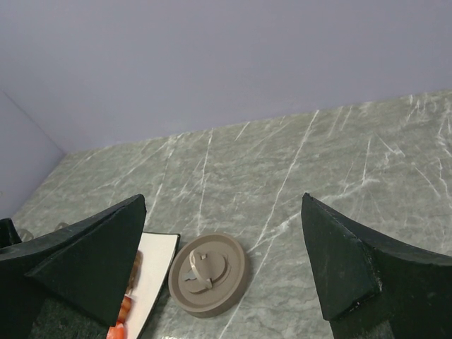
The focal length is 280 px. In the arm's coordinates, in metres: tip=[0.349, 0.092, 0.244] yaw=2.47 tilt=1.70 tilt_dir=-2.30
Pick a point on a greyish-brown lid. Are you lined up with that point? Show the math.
Greyish-brown lid: at (209, 272)
Where the gripper would land if it went straight down: (310, 337)
Gap right in the image ≈ -0.116 m
Gap up in the image ≈ 0.087 m
Image right, in the arm's axes = (cos(yaw), sin(yaw)) = (cos(2.47), sin(2.47)) = (-0.783, 0.622)
Image up, in the arm's axes = (-sin(yaw), cos(yaw)) = (-0.622, -0.783)
Move = gap right · image right + gap up · image up = -0.116 · (-0.783, 0.622) + 0.087 · (-0.622, -0.783) = (0.037, -0.140) m
Goal = tip + move = (0.349, 0.092) + (0.037, -0.140) = (0.386, -0.048) m
Length of the move = √(0.037² + (-0.140)²) = 0.145 m
Lined up (within 0.02 m)? 0.145 ≥ 0.02, so no
